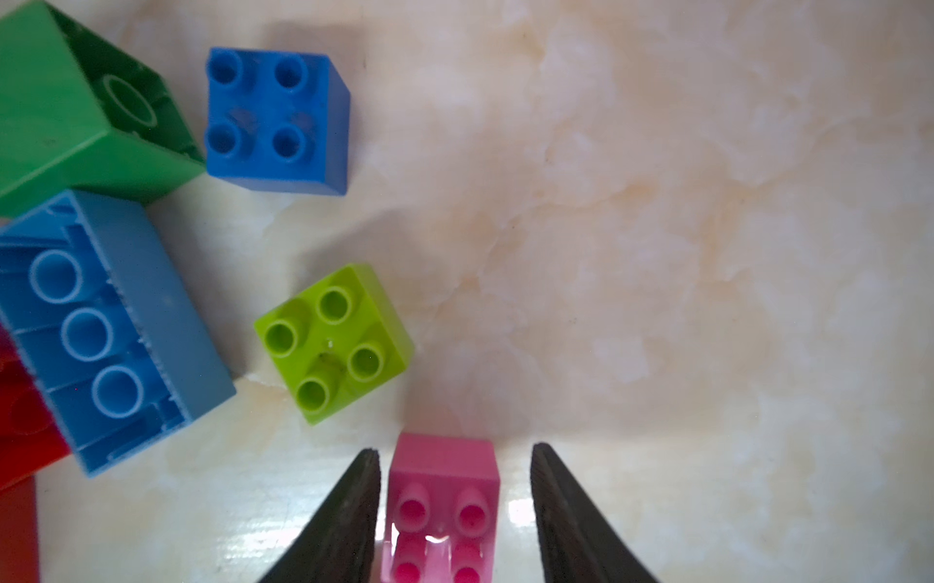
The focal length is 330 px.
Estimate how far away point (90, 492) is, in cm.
11.0
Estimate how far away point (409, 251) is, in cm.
10.8
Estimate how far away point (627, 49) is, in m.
0.11
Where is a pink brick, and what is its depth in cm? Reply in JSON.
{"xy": [444, 479], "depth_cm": 9.3}
